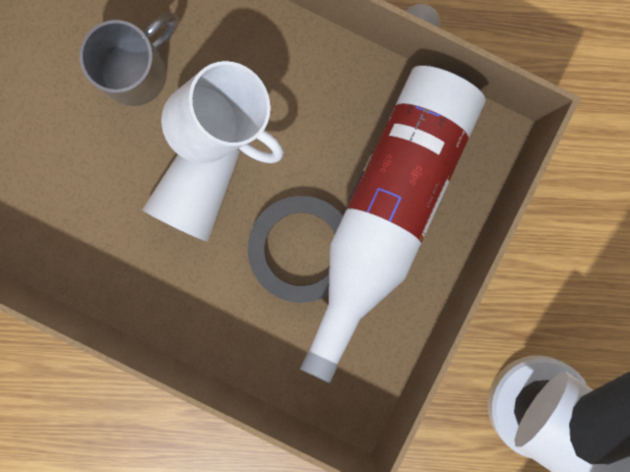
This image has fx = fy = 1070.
**Question:** What's the distance from my viewpoint to the spot at x=132, y=205 in centimeters?
**Answer:** 112.3 centimetres.

**Question:** Give me the depth of the cup at x=192, y=194. In centimeters, please.
**Answer:** 105.4 centimetres.

**Question:** How far would I have to move to get from the mug at x=221, y=114 to the cup at x=192, y=194 in a straight line in centimeters?
**Answer:** 8.5 centimetres.

**Question:** How much distance separates the camera from the spot at x=99, y=162 in centimeters?
**Answer:** 112.3 centimetres.

